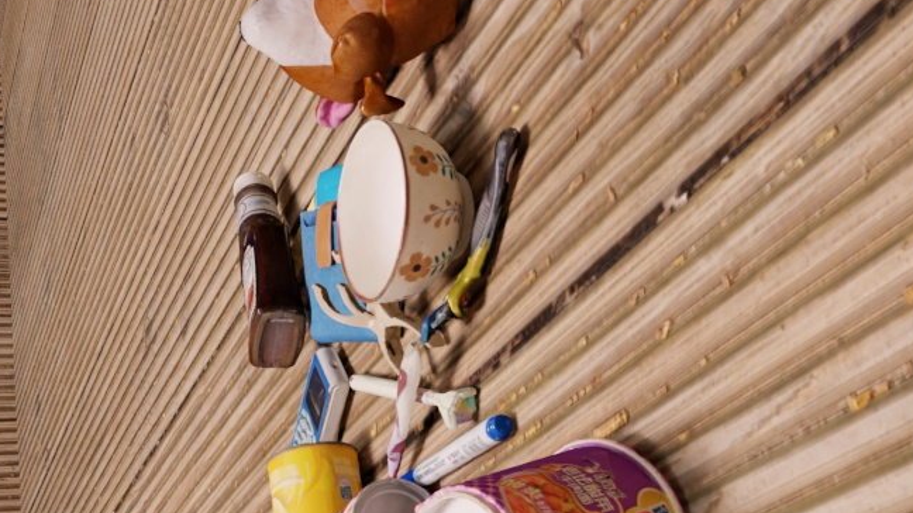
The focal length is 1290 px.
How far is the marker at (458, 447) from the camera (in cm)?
80.5
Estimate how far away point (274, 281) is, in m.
1.05
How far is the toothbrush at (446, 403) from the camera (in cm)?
87.2
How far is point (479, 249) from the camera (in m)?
0.76
